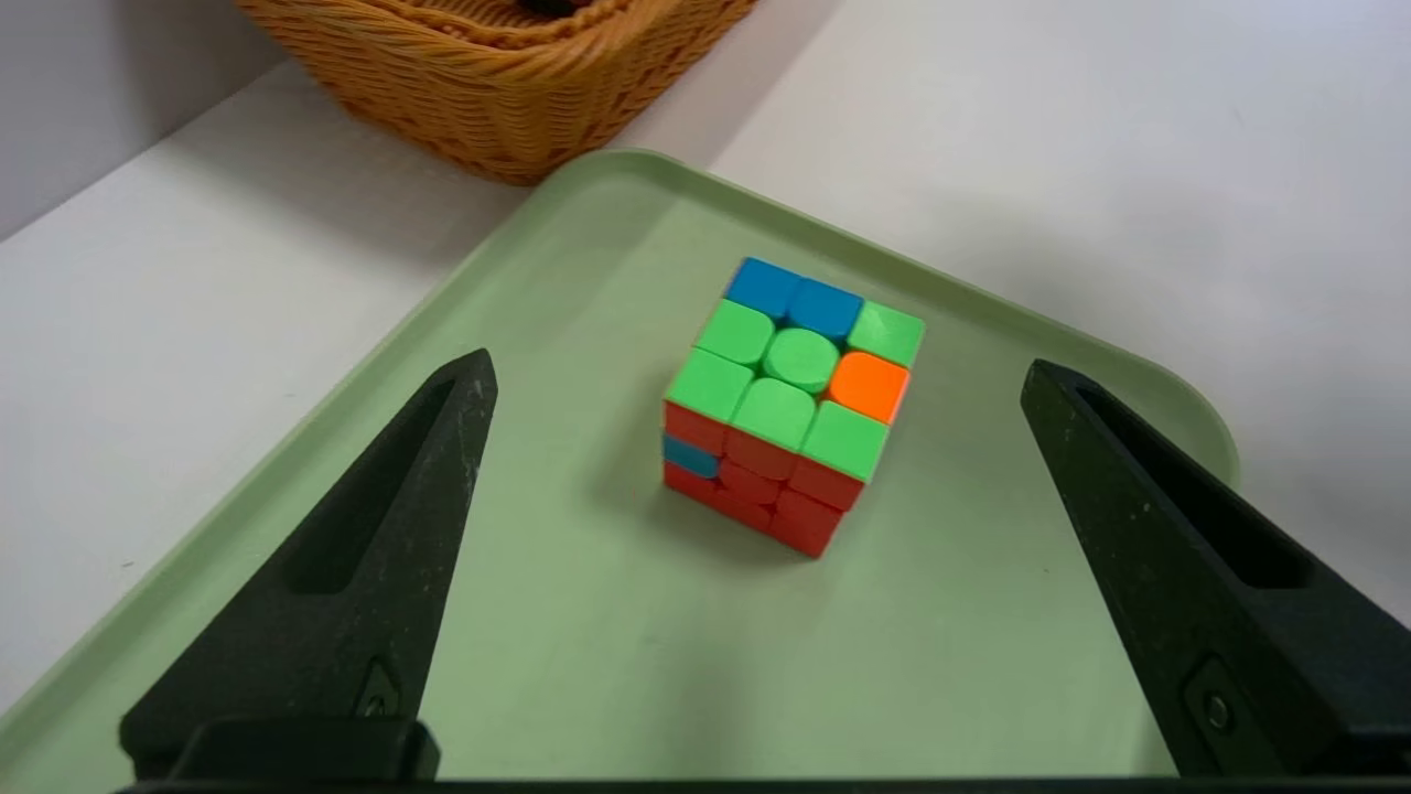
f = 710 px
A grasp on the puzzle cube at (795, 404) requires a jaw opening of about 0.055 metres.
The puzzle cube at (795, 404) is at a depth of 0.181 metres.
